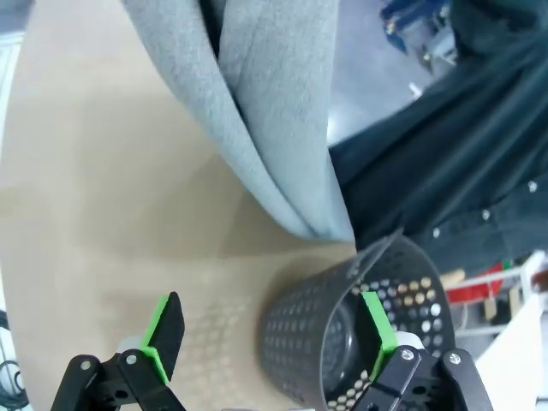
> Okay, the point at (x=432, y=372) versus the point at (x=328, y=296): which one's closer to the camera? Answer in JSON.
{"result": "point at (x=432, y=372)"}
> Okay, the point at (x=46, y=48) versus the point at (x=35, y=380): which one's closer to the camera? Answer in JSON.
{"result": "point at (x=35, y=380)"}
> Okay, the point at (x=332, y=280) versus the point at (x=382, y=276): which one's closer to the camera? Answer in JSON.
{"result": "point at (x=332, y=280)"}
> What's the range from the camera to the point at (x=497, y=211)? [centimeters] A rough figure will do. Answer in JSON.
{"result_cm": 40}
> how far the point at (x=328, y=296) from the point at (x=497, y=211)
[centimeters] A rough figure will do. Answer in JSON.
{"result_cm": 32}
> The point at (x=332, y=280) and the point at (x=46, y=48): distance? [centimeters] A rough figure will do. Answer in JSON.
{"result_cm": 60}
